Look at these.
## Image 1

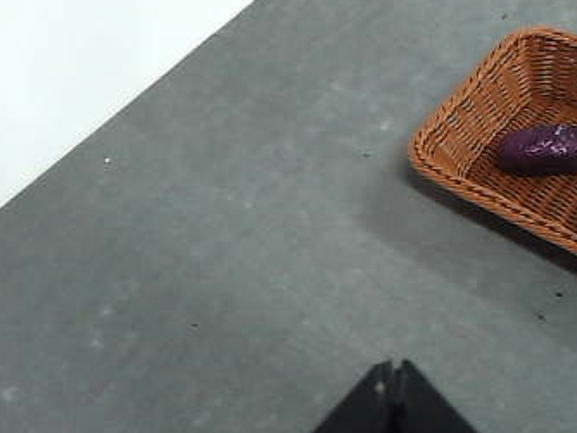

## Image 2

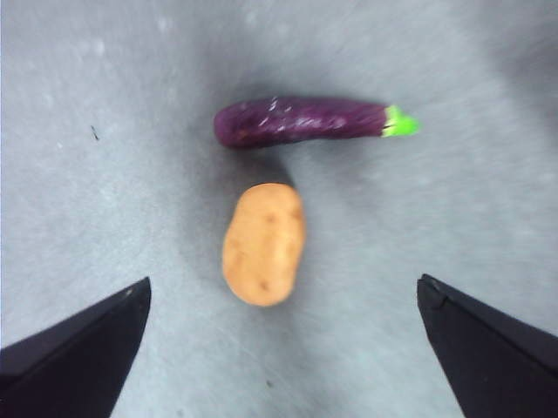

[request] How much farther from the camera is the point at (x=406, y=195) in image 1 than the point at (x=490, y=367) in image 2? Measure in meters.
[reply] 0.607 m
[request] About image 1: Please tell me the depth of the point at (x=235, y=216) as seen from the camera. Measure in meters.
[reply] 0.754 m
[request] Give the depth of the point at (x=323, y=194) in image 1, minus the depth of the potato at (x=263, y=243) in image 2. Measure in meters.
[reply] 0.456 m
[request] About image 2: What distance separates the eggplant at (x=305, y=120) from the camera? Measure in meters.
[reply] 0.317 m
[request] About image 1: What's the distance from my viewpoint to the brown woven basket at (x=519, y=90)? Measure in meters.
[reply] 0.706 m
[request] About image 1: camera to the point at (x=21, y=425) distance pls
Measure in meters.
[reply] 0.682 m
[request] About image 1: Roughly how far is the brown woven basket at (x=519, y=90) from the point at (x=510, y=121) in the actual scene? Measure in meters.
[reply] 0.029 m
